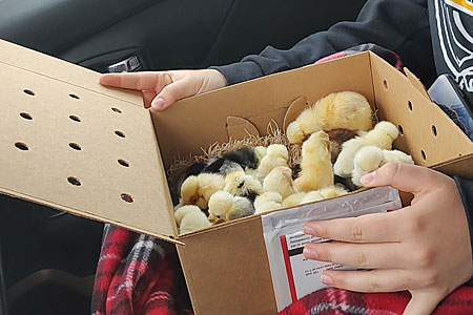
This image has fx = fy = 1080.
the fluffy chick at [332, 116] depth value (meters): 1.059
farthest of pixel [402, 193] and pixel [234, 90]: pixel [234, 90]
nearer of pixel [14, 93] and pixel [210, 5]: pixel [14, 93]
line length the fluffy chick at [332, 116] to pixel [402, 193] (meters): 0.178
